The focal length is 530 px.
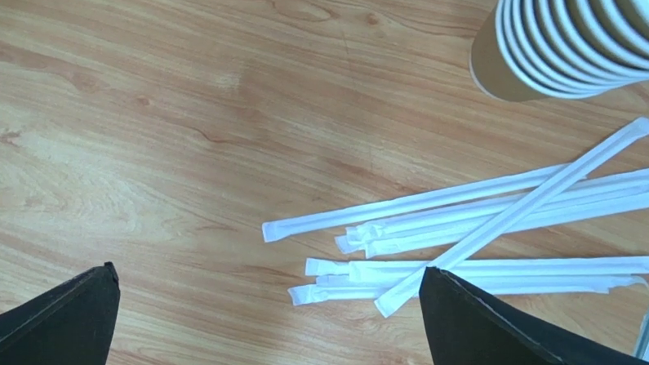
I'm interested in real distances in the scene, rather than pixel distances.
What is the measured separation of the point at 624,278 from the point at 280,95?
0.945 feet

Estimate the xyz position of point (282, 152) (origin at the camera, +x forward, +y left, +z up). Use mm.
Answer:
(401, 33, 22)

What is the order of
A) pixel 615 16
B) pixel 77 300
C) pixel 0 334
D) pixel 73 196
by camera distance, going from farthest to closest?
pixel 73 196, pixel 615 16, pixel 77 300, pixel 0 334

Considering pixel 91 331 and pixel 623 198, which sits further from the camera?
pixel 623 198

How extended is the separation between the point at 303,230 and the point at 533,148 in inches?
7.17

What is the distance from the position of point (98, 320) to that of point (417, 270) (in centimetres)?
29.7

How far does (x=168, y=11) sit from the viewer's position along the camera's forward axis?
39.9 cm

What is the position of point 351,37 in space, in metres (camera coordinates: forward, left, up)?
(0.406, -0.019, 0.108)

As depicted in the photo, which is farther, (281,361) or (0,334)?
(281,361)

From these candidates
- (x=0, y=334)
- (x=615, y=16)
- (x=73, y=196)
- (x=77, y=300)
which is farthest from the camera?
(x=73, y=196)

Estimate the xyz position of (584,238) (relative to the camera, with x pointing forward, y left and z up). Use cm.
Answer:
(41.1, -19.3, -4.2)

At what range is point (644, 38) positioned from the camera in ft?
0.725

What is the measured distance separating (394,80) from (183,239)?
20.0 centimetres

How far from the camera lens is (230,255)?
1.302 ft

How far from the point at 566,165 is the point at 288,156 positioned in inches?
8.10

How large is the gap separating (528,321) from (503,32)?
0.232 meters

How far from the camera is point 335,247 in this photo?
401 mm

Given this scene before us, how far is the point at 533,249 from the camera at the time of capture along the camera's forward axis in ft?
1.344

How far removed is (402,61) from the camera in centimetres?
40.8

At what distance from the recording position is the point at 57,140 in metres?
0.392

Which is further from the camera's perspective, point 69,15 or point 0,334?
point 69,15

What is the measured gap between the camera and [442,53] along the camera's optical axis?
0.410 m

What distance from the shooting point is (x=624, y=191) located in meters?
0.411
